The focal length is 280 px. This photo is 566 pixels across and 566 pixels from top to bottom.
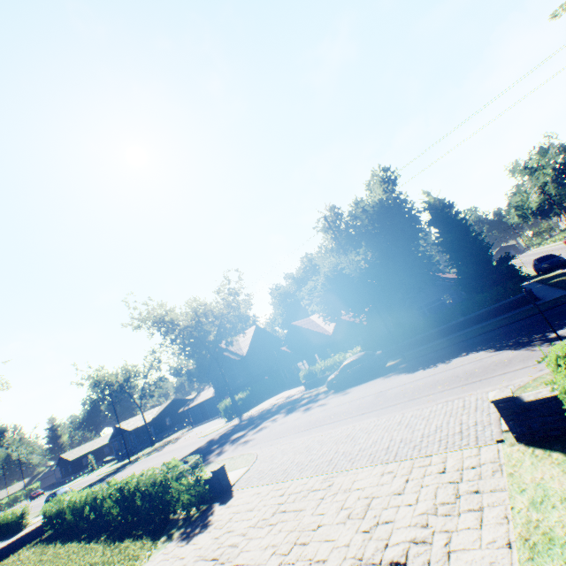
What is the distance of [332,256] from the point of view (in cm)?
2767

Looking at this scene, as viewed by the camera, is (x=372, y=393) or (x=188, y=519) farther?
(x=372, y=393)

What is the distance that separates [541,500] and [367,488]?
3610 mm

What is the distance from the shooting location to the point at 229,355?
45.4 m

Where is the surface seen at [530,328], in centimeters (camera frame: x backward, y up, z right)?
(-1327, -214, 1159)

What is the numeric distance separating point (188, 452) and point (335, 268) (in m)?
21.3

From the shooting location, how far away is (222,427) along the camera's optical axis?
3086 centimetres

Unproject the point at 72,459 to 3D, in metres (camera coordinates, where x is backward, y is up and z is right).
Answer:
(-69.12, -43.10, -51.52)

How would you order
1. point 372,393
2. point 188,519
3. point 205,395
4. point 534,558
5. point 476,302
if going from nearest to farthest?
point 534,558 < point 188,519 < point 372,393 < point 476,302 < point 205,395

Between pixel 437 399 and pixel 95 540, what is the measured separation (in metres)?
16.5

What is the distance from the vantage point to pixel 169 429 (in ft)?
189

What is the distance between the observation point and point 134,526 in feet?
40.9

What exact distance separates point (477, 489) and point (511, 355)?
25.9ft

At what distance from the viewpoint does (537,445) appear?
5645 millimetres

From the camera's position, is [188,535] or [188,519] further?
[188,519]

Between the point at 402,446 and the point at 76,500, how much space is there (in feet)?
65.0

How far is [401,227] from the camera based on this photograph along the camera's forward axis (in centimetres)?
2055

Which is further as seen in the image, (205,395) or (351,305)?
(205,395)

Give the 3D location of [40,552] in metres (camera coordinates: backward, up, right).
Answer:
(-15.71, -14.95, -13.48)

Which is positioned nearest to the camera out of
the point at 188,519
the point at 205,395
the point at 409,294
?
the point at 188,519

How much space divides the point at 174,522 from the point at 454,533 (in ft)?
34.9

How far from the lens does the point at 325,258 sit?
83.9 ft

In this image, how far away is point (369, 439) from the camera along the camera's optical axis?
959 cm
